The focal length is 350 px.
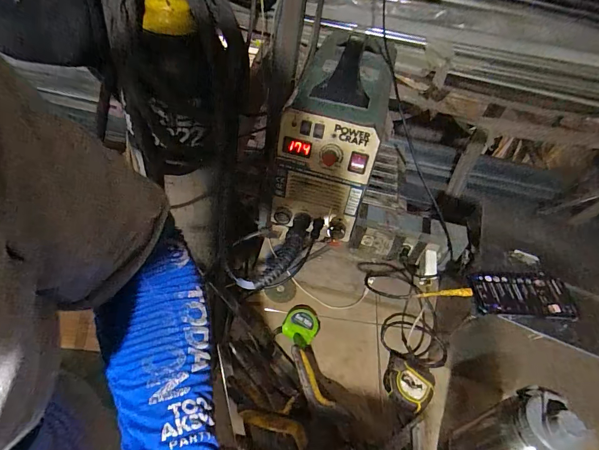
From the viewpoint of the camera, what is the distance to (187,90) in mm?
646

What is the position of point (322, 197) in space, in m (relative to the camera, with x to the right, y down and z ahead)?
(0.039, -0.047, 0.600)

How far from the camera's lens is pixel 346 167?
548mm

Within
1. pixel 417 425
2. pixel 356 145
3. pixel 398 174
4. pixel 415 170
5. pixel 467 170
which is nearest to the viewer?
pixel 356 145

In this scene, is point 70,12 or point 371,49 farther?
point 371,49

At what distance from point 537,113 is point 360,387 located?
33.43 inches

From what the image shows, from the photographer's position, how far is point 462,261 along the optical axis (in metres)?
0.70

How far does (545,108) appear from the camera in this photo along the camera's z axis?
92.1 cm

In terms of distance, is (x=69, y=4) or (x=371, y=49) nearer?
(x=69, y=4)

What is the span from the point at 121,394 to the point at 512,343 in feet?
1.91

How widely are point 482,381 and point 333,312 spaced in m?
0.31

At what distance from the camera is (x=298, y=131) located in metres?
0.53

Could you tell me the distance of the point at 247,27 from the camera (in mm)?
817

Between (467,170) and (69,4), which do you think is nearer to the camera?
(69,4)

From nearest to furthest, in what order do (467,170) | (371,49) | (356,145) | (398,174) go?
(356,145) → (371,49) → (398,174) → (467,170)

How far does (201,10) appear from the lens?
0.62 m

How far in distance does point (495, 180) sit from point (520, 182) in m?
0.14

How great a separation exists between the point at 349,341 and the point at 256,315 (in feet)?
0.65

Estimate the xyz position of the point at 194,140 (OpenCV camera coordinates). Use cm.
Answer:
(-20.9, -16.7, 69.7)

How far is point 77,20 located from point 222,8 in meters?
0.25

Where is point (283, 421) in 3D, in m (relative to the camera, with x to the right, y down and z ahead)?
(-0.023, 0.285, 0.510)

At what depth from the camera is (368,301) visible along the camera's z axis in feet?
2.59

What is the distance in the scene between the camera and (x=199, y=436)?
26.3 centimetres
